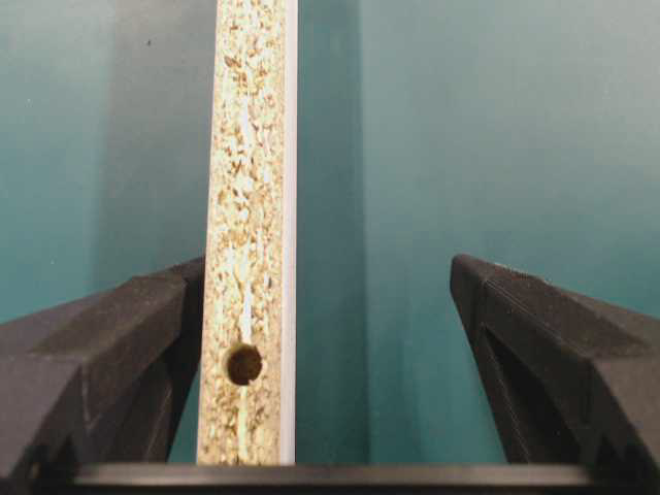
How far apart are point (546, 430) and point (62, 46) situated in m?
0.175

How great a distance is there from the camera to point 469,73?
200mm

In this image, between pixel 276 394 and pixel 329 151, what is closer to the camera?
pixel 276 394

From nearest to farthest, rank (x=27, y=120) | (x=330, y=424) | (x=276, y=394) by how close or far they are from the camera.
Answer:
(x=276, y=394) → (x=330, y=424) → (x=27, y=120)

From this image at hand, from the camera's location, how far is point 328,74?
201 millimetres

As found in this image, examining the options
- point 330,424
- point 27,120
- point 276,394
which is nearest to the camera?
point 276,394

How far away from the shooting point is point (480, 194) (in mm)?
191

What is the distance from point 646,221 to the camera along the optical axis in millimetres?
189

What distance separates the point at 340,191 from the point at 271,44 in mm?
59

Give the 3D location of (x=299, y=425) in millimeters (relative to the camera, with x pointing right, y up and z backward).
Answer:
(-5, -48, -174)

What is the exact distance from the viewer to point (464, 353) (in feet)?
0.588

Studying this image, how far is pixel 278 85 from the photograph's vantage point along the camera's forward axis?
0.140 m

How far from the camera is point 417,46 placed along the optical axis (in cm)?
20.3

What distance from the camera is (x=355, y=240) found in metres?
0.187

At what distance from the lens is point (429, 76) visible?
0.200 metres

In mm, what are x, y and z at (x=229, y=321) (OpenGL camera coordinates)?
(-17, -15, -126)

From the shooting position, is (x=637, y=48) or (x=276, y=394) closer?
(x=276, y=394)

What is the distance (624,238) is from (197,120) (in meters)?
0.129

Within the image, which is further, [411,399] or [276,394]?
[411,399]

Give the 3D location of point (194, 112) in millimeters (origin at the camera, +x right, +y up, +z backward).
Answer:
(-38, 40, -198)

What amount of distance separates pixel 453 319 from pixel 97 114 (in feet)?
0.396

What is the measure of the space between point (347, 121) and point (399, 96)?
18 mm
